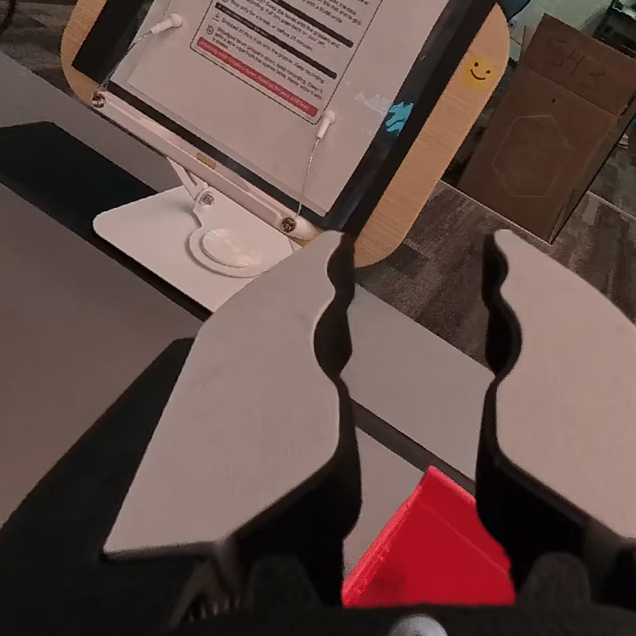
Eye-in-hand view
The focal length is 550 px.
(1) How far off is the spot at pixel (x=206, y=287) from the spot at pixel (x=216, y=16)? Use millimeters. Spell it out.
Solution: two hundred forty-one millimetres
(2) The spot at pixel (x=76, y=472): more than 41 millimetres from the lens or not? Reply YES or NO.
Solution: YES
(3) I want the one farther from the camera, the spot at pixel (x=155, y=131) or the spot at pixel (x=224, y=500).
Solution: the spot at pixel (x=155, y=131)
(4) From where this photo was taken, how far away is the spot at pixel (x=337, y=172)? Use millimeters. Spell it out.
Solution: four hundred twenty-three millimetres
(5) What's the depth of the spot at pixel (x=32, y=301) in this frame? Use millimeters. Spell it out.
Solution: four hundred ninety-one millimetres
